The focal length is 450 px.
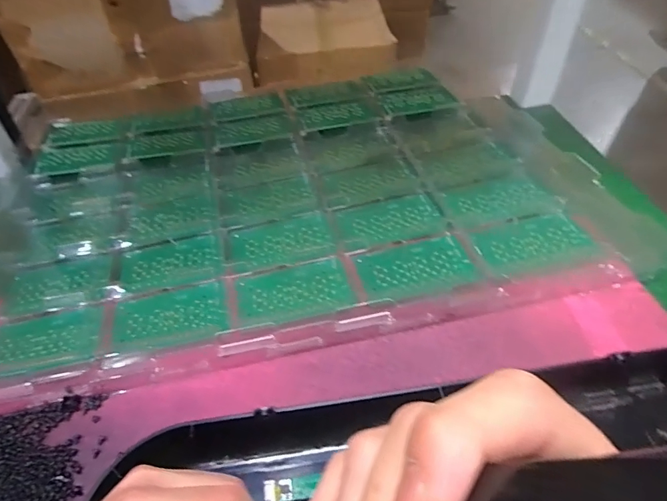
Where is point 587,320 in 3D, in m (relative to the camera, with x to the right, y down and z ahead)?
(0.212, 0.058, 0.403)

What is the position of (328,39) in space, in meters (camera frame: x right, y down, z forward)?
(-0.024, -0.795, 1.656)

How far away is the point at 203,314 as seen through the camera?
15.82 inches

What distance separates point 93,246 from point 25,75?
0.674m

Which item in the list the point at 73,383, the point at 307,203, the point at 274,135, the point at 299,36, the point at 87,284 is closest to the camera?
the point at 73,383

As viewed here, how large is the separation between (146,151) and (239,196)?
6.22 inches

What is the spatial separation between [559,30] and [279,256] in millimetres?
440

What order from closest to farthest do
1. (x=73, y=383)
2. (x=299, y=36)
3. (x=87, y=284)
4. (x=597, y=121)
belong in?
1. (x=73, y=383)
2. (x=87, y=284)
3. (x=299, y=36)
4. (x=597, y=121)

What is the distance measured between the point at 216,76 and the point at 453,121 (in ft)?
2.291

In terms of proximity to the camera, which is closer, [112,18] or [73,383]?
[73,383]

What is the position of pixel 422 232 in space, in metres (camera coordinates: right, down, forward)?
(0.090, -0.020, 0.473)

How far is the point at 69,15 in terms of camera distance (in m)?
0.917

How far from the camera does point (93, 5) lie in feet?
2.962

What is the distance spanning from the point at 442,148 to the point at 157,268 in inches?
14.11

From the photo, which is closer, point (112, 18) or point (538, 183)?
point (538, 183)

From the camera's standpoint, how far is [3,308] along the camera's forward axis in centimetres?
40.2

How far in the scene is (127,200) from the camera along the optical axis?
50.6 centimetres

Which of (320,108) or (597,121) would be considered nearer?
(320,108)

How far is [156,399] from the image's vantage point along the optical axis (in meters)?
0.356

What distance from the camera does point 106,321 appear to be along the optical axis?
39.5 cm

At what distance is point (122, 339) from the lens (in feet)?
1.269

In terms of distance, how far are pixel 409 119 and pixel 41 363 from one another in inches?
19.79

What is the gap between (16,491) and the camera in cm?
30.3
